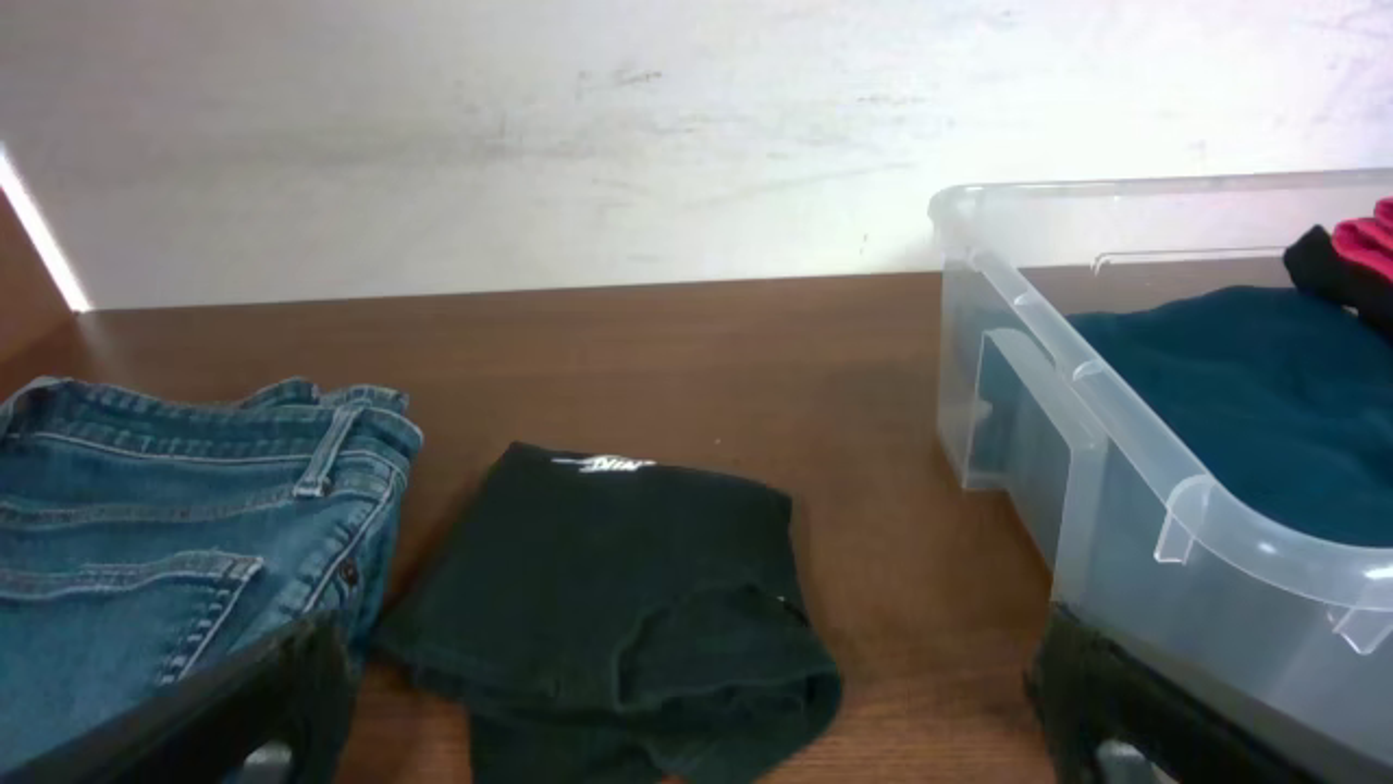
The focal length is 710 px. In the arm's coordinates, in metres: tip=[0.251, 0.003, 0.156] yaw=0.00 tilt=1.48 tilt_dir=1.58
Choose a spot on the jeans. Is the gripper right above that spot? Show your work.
Jeans: at (153, 525)
Going straight down, the gripper lands: below the image
Gap right in the image ≈ -0.260 m
Gap up in the image ≈ 0.177 m
Image right, in the arm's axes = (cos(yaw), sin(yaw)) = (cos(0.00), sin(0.00)) = (1.000, 0.000)
Image up, in the arm's axes = (-sin(yaw), cos(yaw)) = (0.000, 1.000)
Move = gap right × image right + gap up × image up = -0.260 × (1.000, 0.000) + 0.177 × (0.000, 1.000) = (-0.260, 0.177) m
Goal = tip + move = (0.251, 0.003) + (-0.260, 0.177) = (-0.009, 0.180) m
Length of the move = √((-0.260)² + 0.177²) = 0.315 m
Lined up (within 0.02 m)? 0.315 ≥ 0.02, so no
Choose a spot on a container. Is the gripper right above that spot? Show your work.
Container: at (1135, 480)
Going straight down, the gripper lands: below the image
Gap right in the image ≈ 0.119 m
Gap up in the image ≈ 0.092 m
Image right, in the arm's axes = (cos(yaw), sin(yaw)) = (cos(0.00), sin(0.00)) = (1.000, 0.000)
Image up, in the arm's axes = (-sin(yaw), cos(yaw)) = (0.000, 1.000)
Move = gap right × image right + gap up × image up = 0.119 × (1.000, 0.000) + 0.092 × (0.000, 1.000) = (0.119, 0.092) m
Goal = tip + move = (0.251, 0.003) + (0.119, 0.092) = (0.370, 0.095) m
Length of the move = √(0.119² + 0.092²) = 0.150 m
Lined up (within 0.02 m)? 0.150 ≥ 0.02, so no
